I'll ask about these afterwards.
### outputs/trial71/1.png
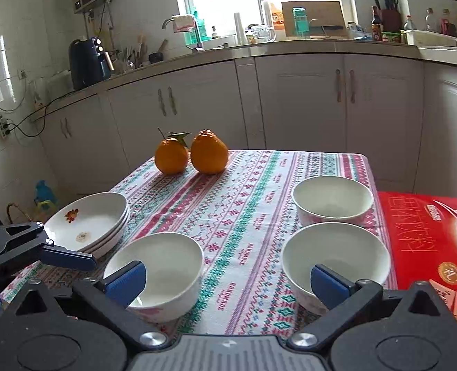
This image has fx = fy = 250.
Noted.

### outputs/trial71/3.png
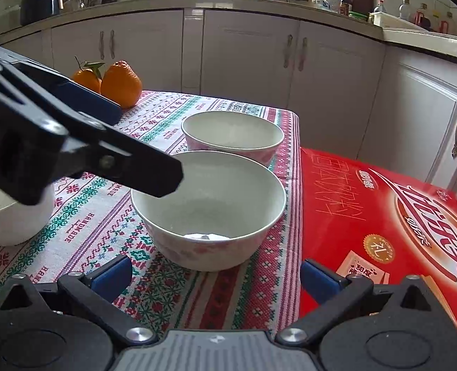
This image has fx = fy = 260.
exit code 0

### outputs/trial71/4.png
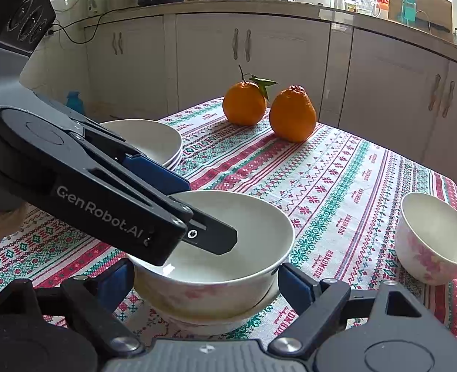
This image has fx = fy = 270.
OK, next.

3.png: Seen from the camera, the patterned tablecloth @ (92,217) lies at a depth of 0.22 m.
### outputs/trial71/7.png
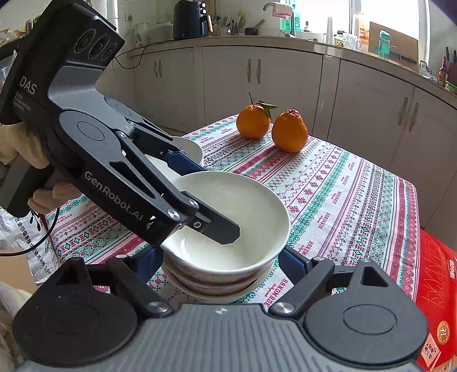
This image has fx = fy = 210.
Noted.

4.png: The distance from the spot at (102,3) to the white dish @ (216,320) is 2.00 m.
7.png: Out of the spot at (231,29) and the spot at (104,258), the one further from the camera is the spot at (231,29).
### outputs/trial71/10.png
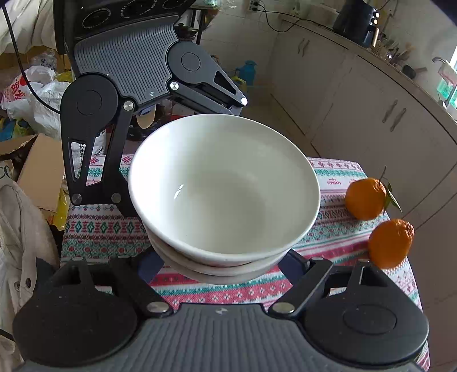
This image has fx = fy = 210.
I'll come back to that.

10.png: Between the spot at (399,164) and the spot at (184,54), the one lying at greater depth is the spot at (399,164).
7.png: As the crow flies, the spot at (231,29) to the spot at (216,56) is 0.38 m.
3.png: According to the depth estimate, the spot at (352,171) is 0.36 m from the camera.
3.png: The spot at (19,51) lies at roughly 1.01 m from the camera.
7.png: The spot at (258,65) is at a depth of 0.98 m.
